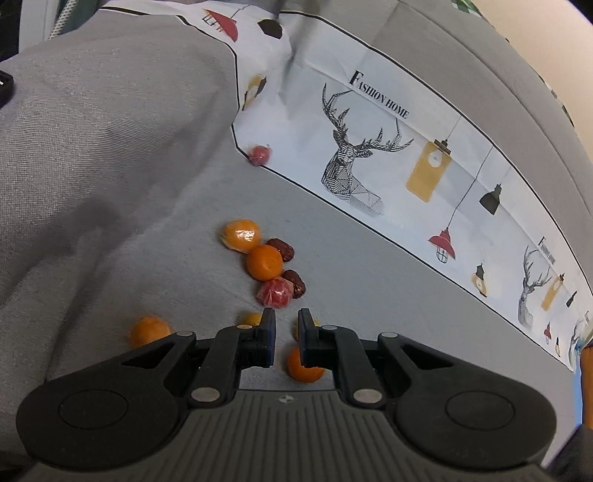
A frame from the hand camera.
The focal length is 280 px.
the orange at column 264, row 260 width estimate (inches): 1.5
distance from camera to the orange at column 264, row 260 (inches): 11.2
